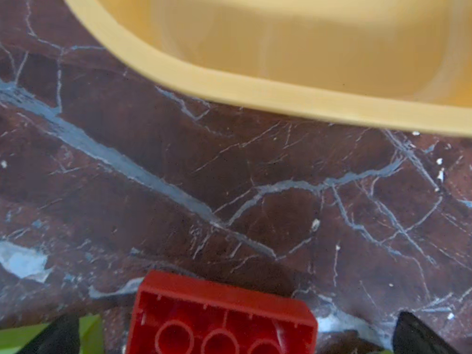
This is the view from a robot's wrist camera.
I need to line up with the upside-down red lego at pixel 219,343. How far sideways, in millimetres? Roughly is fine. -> left by 5
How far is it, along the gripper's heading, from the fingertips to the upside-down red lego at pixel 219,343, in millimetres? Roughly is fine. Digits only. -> 13
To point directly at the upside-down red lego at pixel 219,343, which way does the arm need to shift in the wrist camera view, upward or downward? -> down
